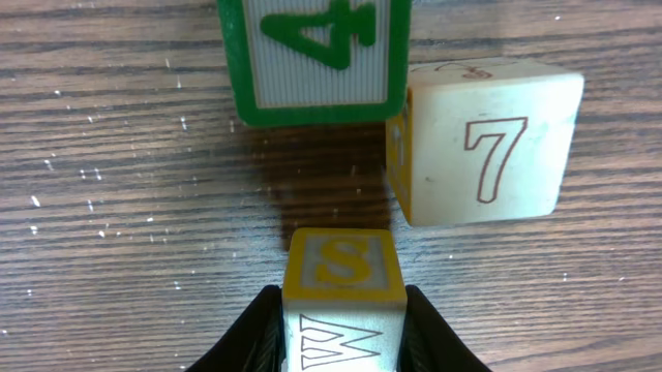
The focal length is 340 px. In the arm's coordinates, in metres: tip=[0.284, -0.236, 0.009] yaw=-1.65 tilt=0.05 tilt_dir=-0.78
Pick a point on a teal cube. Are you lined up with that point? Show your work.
Teal cube: at (316, 51)
Going straight down, the gripper lands at: (329, 305)
Offset right in the picture ≈ -0.003 m
Offset up in the picture ≈ 0.067 m
Picture right, in the arm's axes = (cos(yaw), sin(yaw)) = (cos(-1.65), sin(-1.65)) = (-0.079, -0.997)
Picture up, in the arm's axes = (-sin(yaw), cos(yaw)) = (0.997, -0.079)
Move = offset right × picture right + offset up × picture up = -0.003 × (-0.079, -0.997) + 0.067 × (0.997, -0.079) = (0.067, -0.002) m
Goal = tip + move = (0.284, -0.236) + (0.067, -0.002) = (0.351, -0.238) m
Length of the move = √(0.067² + (-0.002)²) = 0.067 m
Lined up (within 0.02 m)? 0.067 ≥ 0.02, so no
